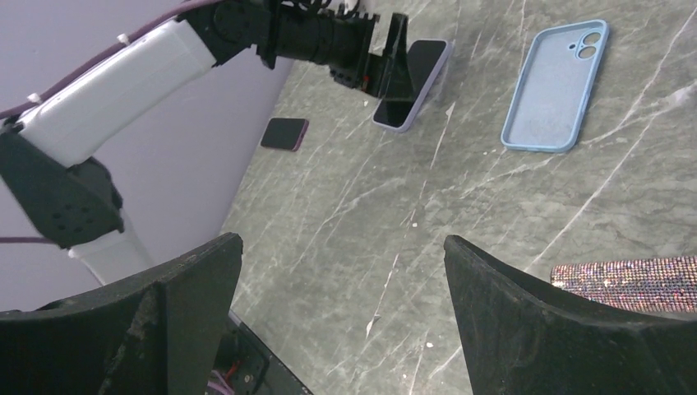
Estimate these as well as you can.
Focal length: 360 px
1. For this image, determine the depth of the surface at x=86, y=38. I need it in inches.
24.9 in.
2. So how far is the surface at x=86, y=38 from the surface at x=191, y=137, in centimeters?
24.5 cm.
